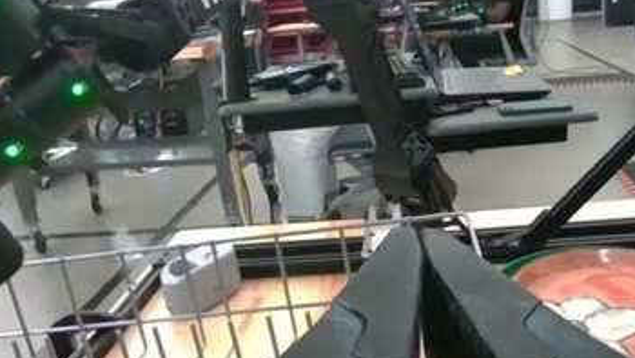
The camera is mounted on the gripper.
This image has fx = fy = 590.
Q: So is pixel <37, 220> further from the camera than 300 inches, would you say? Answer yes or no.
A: No.
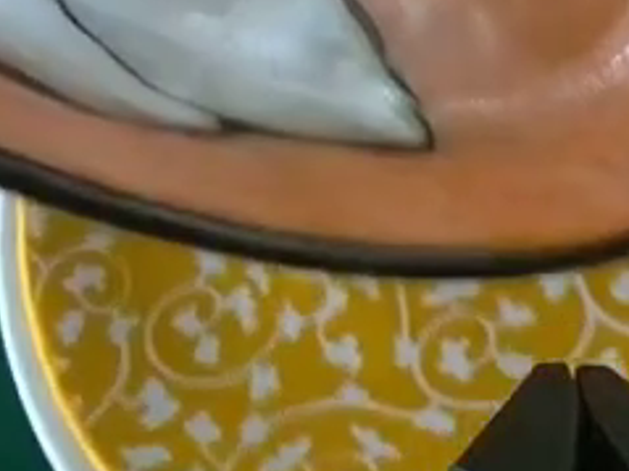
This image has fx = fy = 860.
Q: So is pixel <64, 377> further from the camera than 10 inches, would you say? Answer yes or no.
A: No.
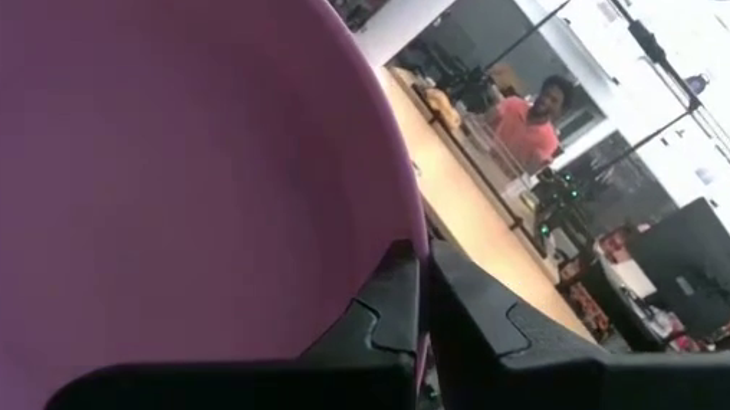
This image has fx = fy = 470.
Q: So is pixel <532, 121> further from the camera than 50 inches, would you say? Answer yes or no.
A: Yes.
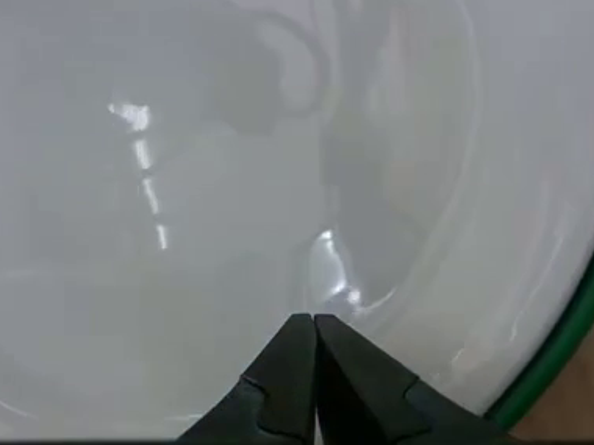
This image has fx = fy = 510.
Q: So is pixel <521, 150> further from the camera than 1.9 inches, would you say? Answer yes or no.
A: Yes.
